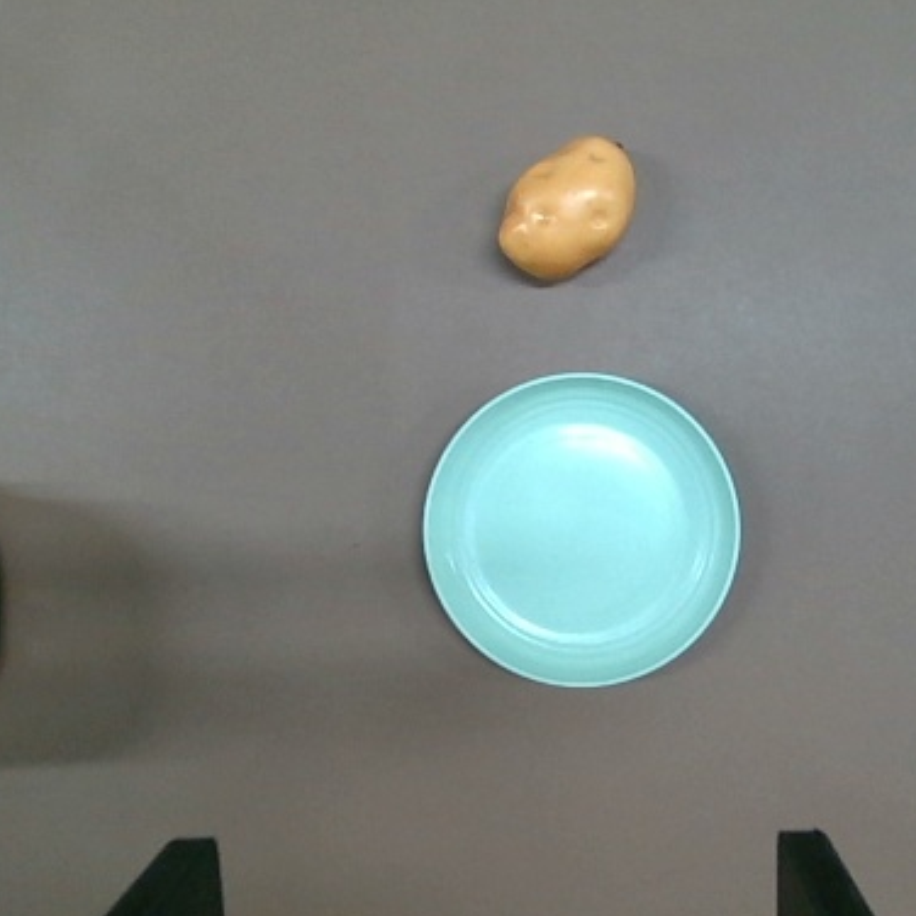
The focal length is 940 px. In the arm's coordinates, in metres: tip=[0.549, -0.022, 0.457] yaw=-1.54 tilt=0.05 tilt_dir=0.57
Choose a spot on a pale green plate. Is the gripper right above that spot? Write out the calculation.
Pale green plate: pixel (583, 524)
Spot straight below the gripper: (574, 525)
Offset right in the image ≈ 0.006 m
Offset up in the image ≈ 0.000 m
Image right, in the arm's axes = (cos(yaw), sin(yaw)) = (cos(-1.54), sin(-1.54)) = (0.031, -1.000)
Image up, in the arm's axes = (-sin(yaw), cos(yaw)) = (1.000, 0.031)
Move = offset right × image right + offset up × image up = 0.006 × (0.031, -1.000) + 0.000 × (1.000, 0.031) = (0.000, -0.006) m
Target = tip + move = (0.549, -0.022) + (0.000, -0.006) = (0.549, -0.028) m
Distance to move = √(0.000² + (-0.006)²) = 0.006 m
Lined up (within 0.02 m)? 0.006 < 0.02, so yes
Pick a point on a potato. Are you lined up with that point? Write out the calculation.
Potato: pixel (571, 203)
Spot straight below the gripper: (574, 525)
Offset right in the image ≈ 0.003 m
Offset up in the image ≈ 0.192 m
Image right, in the arm's axes = (cos(yaw), sin(yaw)) = (cos(-1.54), sin(-1.54)) = (0.031, -1.000)
Image up, in the arm's axes = (-sin(yaw), cos(yaw)) = (1.000, 0.031)
Move = offset right × image right + offset up × image up = 0.003 × (0.031, -1.000) + 0.192 × (1.000, 0.031) = (0.192, 0.003) m
Target = tip + move = (0.549, -0.022) + (0.192, 0.003) = (0.741, -0.019) m
Distance to move = √(0.192² + 0.003²) = 0.192 m
Lined up (within 0.02 m)? 0.192 ≥ 0.02, so no
